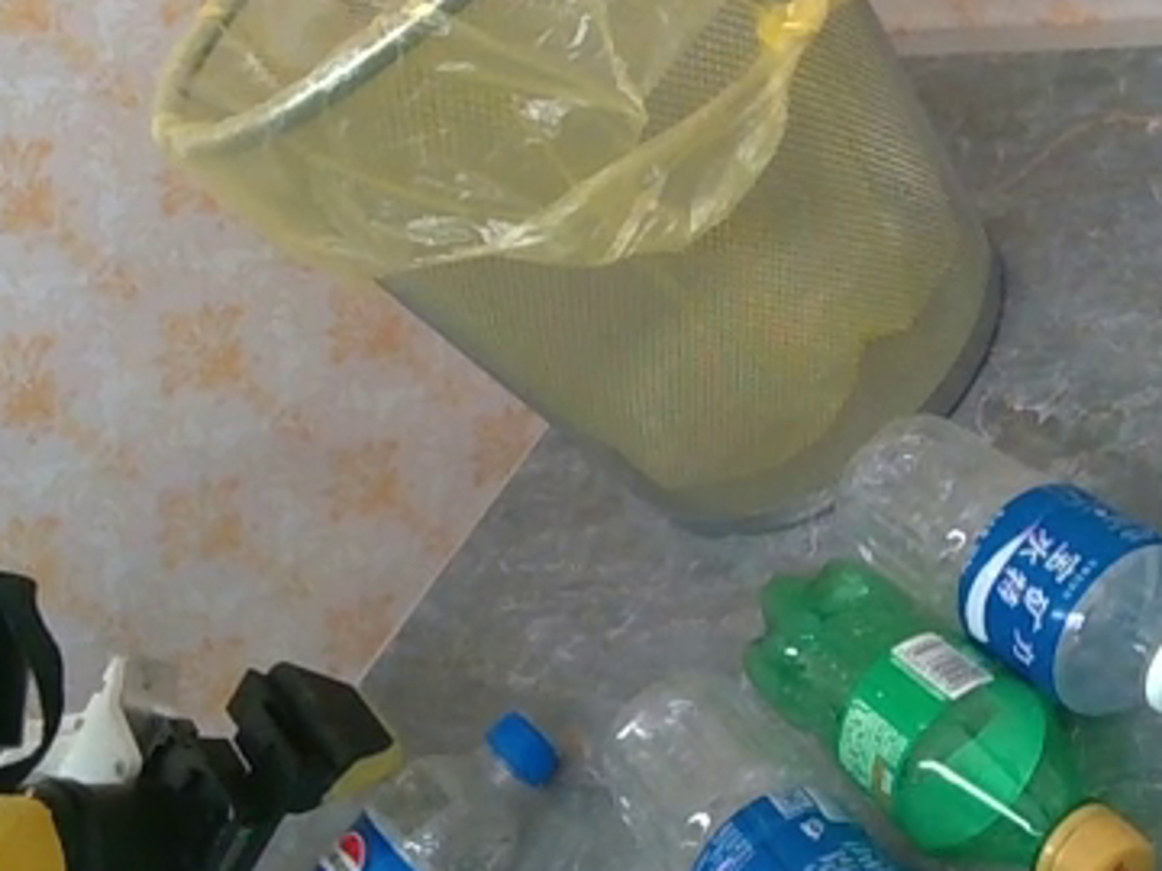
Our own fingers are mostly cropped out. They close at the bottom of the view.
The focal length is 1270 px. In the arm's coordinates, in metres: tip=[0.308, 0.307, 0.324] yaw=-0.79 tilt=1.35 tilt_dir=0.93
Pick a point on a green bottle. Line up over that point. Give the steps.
Green bottle: at (940, 740)
Spot straight below the gripper: below the picture
Gap right in the picture ≈ -0.074 m
Gap up in the picture ≈ 0.167 m
Picture right, in the arm's axes = (cos(yaw), sin(yaw)) = (cos(-0.79), sin(-0.79)) = (0.704, -0.710)
Picture up, in the arm's axes = (-sin(yaw), cos(yaw)) = (0.710, 0.704)
Move = gap right × picture right + gap up × picture up = -0.074 × (0.704, -0.710) + 0.167 × (0.710, 0.704) = (0.066, 0.170) m
New position = tip + move = (0.308, 0.307) + (0.066, 0.170) = (0.374, 0.477) m
Distance to move = √(0.066² + 0.170²) = 0.182 m
Lined up before moving (within 0.02 m)? 0.182 ≥ 0.02, so no
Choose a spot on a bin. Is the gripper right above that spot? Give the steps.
Bin: at (585, 108)
Spot straight below the gripper: below the picture
Gap right in the picture ≈ -0.082 m
Gap up in the picture ≈ 0.294 m
Picture right, in the arm's axes = (cos(yaw), sin(yaw)) = (cos(-0.79), sin(-0.79)) = (0.704, -0.710)
Picture up, in the arm's axes = (-sin(yaw), cos(yaw)) = (0.710, 0.704)
Move = gap right × picture right + gap up × picture up = -0.082 × (0.704, -0.710) + 0.294 × (0.710, 0.704) = (0.151, 0.265) m
New position = tip + move = (0.308, 0.307) + (0.151, 0.265) = (0.459, 0.572) m
Distance to move = √(0.151² + 0.265²) = 0.305 m
Lined up (within 0.02 m)? 0.305 ≥ 0.02, so no
